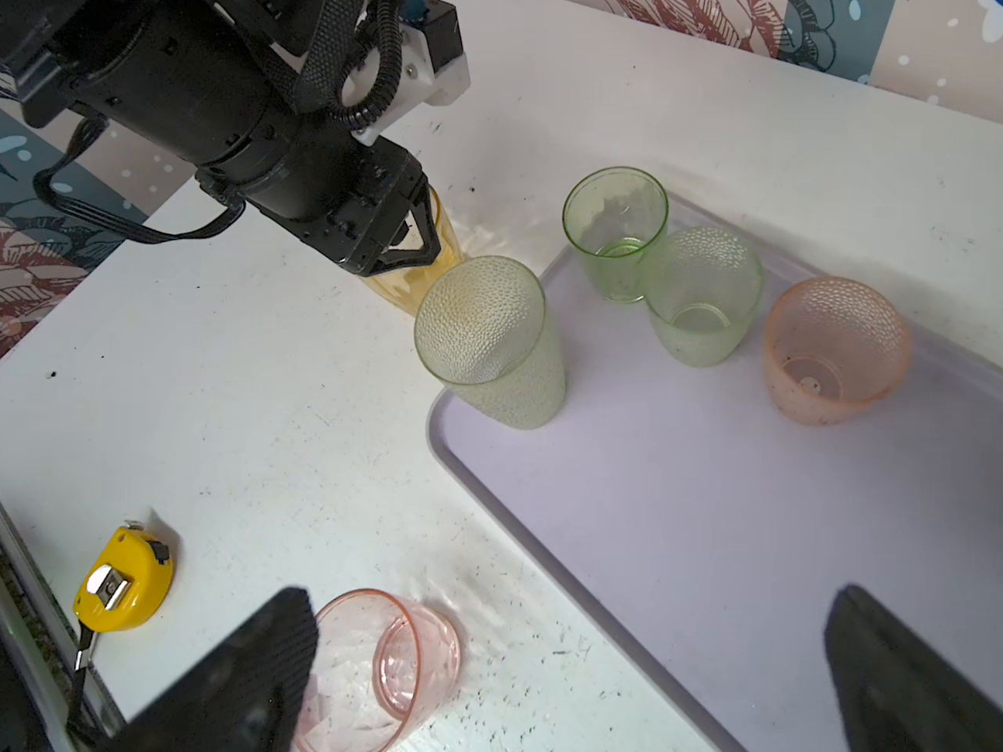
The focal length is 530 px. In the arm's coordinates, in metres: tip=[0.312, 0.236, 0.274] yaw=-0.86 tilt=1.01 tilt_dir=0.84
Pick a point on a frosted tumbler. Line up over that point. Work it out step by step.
Frosted tumbler: at (483, 326)
Where the gripper would land: (653, 631)
Gap right in the image ≈ -0.080 m
Gap up in the image ≈ 0.144 m
Image right, in the arm's axes = (cos(yaw), sin(yaw)) = (cos(-0.86), sin(-0.86)) = (0.652, -0.758)
Image up, in the arm's axes = (-sin(yaw), cos(yaw)) = (0.758, 0.652)
Move = gap right × image right + gap up × image up = -0.080 × (0.652, -0.758) + 0.144 × (0.758, 0.652) = (0.057, 0.155) m
Target = tip + move = (0.312, 0.236) + (0.057, 0.155) = (0.369, 0.391) m
Length of the move = √(0.057² + 0.155²) = 0.165 m
Lined up before the move (within 0.02 m)? 0.165 ≥ 0.02, so no
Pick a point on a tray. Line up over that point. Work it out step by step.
Tray: at (700, 517)
Where the gripper would land: (653, 631)
Gap right in the image ≈ 0.036 m
Gap up in the image ≈ 0.060 m
Image right, in the arm's axes = (cos(yaw), sin(yaw)) = (cos(-0.86), sin(-0.86)) = (0.652, -0.758)
Image up, in the arm's axes = (-sin(yaw), cos(yaw)) = (0.758, 0.652)
Move = gap right × image right + gap up × image up = 0.036 × (0.652, -0.758) + 0.060 × (0.758, 0.652) = (0.069, 0.012) m
Target = tip + move = (0.312, 0.236) + (0.069, 0.012) = (0.381, 0.248) m
Length of the move = √(0.069² + 0.012²) = 0.070 m
Lined up before the move (within 0.02 m)? 0.070 ≥ 0.02, so no
